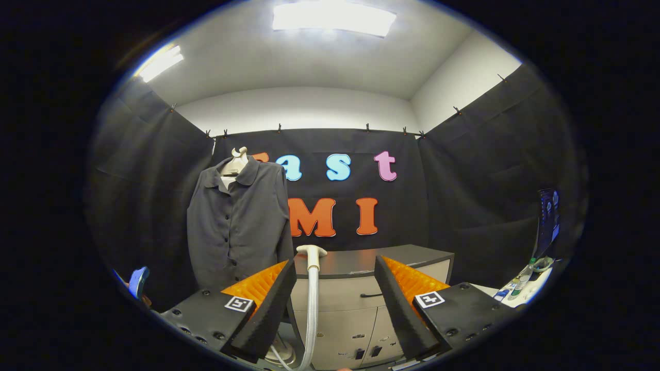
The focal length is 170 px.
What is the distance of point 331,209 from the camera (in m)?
1.321

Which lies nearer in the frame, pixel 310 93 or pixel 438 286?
pixel 438 286

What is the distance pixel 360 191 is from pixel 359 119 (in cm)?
152.3

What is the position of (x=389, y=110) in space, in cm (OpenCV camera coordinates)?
(89.5, -156.0, 238.2)

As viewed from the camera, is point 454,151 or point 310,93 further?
point 310,93

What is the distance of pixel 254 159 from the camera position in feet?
2.152

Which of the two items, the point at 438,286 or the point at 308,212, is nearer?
the point at 438,286

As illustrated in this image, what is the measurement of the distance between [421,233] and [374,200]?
0.556m

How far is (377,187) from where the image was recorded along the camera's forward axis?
4.537ft

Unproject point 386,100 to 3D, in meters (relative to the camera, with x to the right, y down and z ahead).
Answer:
(0.916, -1.857, 2.454)

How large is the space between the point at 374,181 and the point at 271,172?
0.948 m

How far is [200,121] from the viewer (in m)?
1.979

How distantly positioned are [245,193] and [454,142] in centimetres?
155.7

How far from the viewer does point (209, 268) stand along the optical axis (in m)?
0.470

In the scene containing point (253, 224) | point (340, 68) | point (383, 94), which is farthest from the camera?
point (383, 94)

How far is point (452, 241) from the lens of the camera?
1.093m

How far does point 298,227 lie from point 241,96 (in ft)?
9.145

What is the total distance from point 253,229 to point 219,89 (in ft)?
10.971

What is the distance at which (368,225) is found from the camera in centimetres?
131.7

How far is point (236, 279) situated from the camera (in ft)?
1.587

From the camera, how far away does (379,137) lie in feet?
4.993

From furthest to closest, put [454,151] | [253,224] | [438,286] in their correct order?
[454,151]
[253,224]
[438,286]

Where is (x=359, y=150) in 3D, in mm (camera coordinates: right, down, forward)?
(216, -425, 1455)
